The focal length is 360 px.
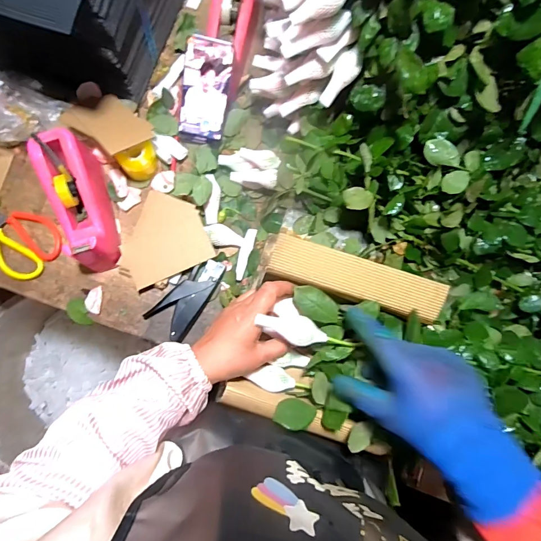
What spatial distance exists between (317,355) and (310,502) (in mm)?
194

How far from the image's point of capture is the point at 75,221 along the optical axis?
1.733ft

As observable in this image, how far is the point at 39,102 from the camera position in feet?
1.800

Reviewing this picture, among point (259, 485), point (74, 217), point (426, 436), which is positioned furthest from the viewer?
point (74, 217)

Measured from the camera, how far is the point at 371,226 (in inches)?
22.38

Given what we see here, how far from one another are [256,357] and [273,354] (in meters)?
0.027

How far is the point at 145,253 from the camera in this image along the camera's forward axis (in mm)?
566

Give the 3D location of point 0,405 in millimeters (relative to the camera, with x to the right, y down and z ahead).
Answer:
(-805, 403, 1008)

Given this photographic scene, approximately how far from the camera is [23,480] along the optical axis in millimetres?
306

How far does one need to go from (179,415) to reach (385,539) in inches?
8.94

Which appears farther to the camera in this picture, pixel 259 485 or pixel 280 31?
pixel 280 31

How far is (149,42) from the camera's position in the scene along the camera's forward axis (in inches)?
22.38

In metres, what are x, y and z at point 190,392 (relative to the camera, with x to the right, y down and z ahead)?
(-0.087, 0.130, 0.383)

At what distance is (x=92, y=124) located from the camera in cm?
53.6

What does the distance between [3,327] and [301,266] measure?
97.4 centimetres

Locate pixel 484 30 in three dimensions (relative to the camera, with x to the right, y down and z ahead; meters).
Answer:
(0.263, -0.299, 0.481)

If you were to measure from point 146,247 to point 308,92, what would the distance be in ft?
1.114

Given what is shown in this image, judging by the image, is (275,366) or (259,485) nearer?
(259,485)

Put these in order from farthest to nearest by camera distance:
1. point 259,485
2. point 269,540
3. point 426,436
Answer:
point 426,436
point 259,485
point 269,540

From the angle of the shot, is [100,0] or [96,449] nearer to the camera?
[96,449]

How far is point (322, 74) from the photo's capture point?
1.646ft

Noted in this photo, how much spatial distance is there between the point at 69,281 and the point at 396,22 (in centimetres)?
58.3

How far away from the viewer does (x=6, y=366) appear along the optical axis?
40.35 inches
